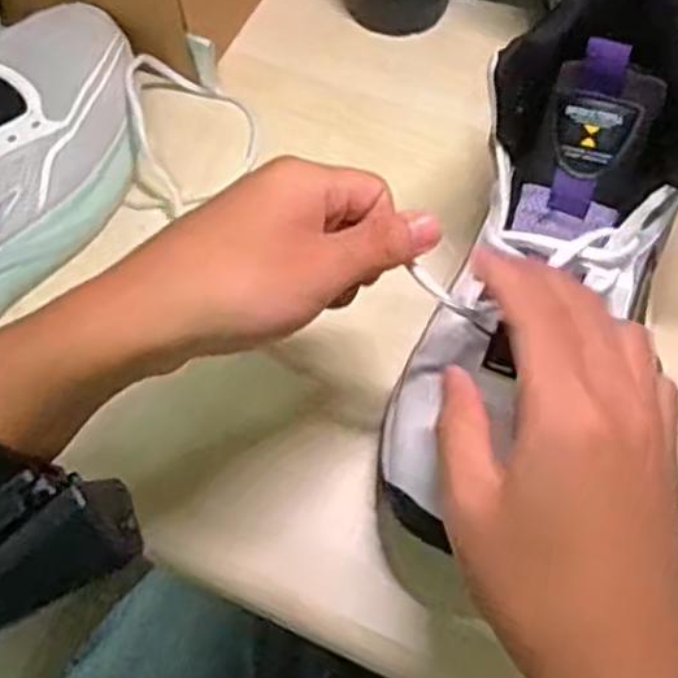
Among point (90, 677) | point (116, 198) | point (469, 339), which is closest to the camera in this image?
point (469, 339)

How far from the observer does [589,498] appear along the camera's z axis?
27.8cm

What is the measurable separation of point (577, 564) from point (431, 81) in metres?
0.347

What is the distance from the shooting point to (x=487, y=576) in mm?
290

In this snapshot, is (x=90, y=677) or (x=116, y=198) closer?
(x=116, y=198)

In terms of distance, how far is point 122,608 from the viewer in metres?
0.646

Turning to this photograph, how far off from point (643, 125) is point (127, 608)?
0.479m

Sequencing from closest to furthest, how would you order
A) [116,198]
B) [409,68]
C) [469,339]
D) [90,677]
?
[469,339], [116,198], [409,68], [90,677]

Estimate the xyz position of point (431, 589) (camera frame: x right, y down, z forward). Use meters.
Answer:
(0.039, 0.102, 0.387)

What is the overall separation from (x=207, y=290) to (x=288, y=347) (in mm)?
141

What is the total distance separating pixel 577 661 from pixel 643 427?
0.238 feet

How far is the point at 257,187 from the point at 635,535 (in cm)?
17.1

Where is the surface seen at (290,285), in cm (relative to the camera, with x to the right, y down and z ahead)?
(-1.7, -2.1, 30.7)

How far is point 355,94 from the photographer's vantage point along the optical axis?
0.531 metres

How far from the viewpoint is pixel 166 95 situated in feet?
1.674

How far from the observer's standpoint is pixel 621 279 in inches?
14.81

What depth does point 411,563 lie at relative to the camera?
393 millimetres

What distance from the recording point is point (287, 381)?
0.436 meters

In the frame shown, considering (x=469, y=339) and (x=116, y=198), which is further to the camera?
(x=116, y=198)

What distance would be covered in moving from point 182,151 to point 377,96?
12.8 centimetres

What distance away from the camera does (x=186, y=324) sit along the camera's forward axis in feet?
0.975

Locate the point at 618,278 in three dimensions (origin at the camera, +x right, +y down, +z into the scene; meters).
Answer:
(0.122, -0.028, 0.375)

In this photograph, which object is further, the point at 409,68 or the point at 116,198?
the point at 409,68
